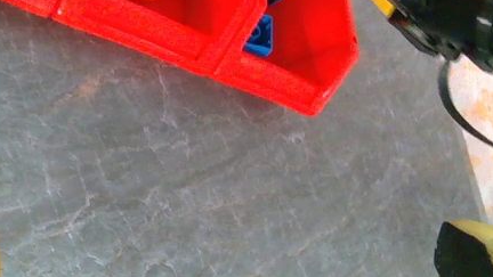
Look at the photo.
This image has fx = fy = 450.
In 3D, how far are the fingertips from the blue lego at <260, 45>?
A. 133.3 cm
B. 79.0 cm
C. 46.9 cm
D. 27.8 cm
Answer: D
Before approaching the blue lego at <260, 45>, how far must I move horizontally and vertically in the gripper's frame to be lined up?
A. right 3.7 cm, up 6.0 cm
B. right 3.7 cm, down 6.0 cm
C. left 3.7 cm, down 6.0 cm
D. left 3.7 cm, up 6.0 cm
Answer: B
